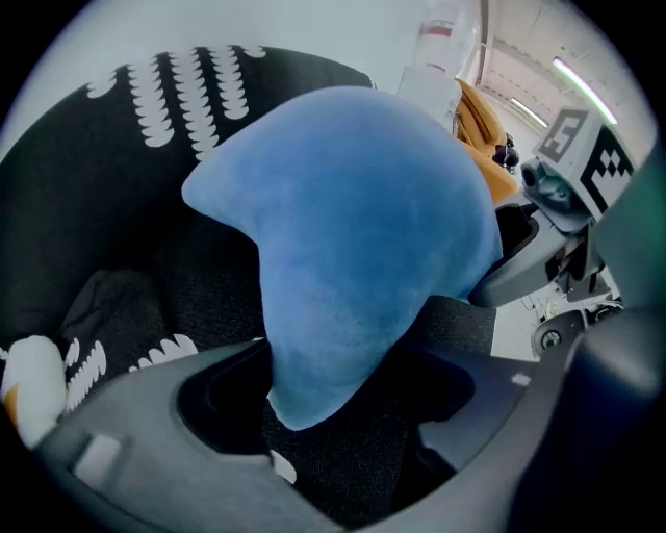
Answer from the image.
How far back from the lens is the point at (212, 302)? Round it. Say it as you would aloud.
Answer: six inches
